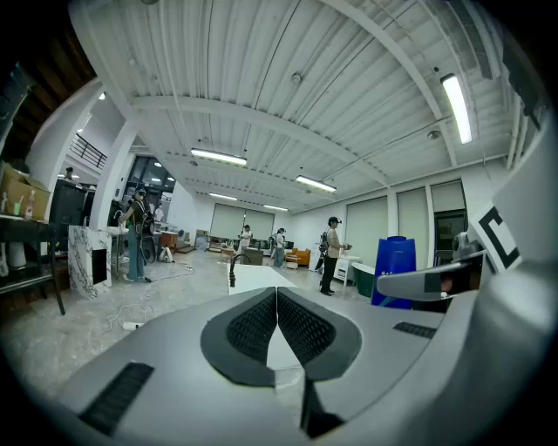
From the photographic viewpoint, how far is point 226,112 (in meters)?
1.51

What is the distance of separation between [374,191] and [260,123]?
367.1 cm

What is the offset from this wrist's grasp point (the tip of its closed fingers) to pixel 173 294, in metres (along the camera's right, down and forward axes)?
(-1.566, 1.039, 1.460)

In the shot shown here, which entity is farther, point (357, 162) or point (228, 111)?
point (357, 162)

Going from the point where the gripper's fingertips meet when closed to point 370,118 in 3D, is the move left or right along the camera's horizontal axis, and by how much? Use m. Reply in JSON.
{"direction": "right", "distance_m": 1.396}

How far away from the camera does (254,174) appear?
142.20 inches

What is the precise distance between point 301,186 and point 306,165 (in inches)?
42.42

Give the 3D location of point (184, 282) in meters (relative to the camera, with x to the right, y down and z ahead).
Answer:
(-1.748, 1.132, 2.100)

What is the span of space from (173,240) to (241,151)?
371.2 centimetres

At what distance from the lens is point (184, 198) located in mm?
5283

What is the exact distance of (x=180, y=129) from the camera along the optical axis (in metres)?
1.98

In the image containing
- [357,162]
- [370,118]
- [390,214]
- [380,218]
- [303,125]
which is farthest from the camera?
[380,218]

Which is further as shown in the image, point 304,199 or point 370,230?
point 304,199

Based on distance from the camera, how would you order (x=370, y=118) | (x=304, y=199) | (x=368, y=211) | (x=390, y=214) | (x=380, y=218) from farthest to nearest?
(x=304, y=199)
(x=368, y=211)
(x=380, y=218)
(x=390, y=214)
(x=370, y=118)

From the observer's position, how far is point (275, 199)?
18.985ft

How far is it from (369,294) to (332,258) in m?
1.42

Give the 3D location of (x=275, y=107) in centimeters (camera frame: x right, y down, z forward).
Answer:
(-1.2, -174.0, 159.2)

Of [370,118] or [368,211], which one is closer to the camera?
[370,118]

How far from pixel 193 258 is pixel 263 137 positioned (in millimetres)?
4333

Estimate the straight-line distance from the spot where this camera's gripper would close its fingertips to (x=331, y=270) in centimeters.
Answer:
286.9

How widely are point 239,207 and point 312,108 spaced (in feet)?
16.04

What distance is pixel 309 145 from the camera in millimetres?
2344

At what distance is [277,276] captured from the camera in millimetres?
1766

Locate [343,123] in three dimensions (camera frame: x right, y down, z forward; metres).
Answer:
(1.069, -1.583, 1.639)

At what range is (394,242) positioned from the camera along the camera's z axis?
137 millimetres

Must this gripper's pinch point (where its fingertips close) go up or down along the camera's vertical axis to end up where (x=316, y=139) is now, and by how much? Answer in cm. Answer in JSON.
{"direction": "up", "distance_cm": 149.5}

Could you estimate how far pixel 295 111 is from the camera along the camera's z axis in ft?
5.33
